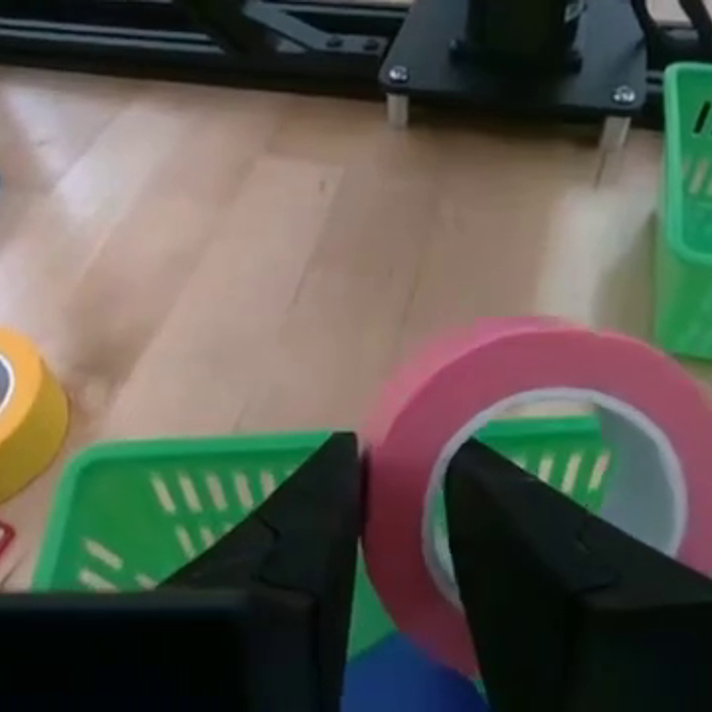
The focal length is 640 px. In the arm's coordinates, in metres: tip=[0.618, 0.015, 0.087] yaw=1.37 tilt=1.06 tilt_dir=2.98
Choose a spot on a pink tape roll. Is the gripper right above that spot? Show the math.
Pink tape roll: at (513, 362)
Where the gripper would land: (408, 465)
Gap right in the image ≈ 0.017 m
Gap up in the image ≈ 0.008 m
Image right, in the arm's axes = (cos(yaw), sin(yaw)) = (cos(1.37), sin(1.37)) = (0.199, 0.980)
Image up, in the arm's axes = (-sin(yaw), cos(yaw)) = (-0.980, 0.199)
Move = gap right * image right + gap up * image up = 0.017 * (0.199, 0.980) + 0.008 * (-0.980, 0.199) = (-0.004, 0.018) m
Goal = tip + move = (0.618, 0.015) + (-0.004, 0.018) = (0.614, 0.033) m
Distance to move = sqrt((-0.004)^2 + 0.018^2) = 0.018 m
Lined up (within 0.02 m)? 0.018 < 0.02, so yes
